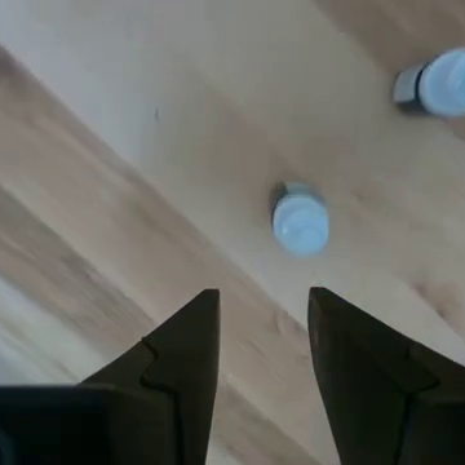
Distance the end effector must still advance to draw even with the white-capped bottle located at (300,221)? Roughly 0.9 inches ahead of the tips.
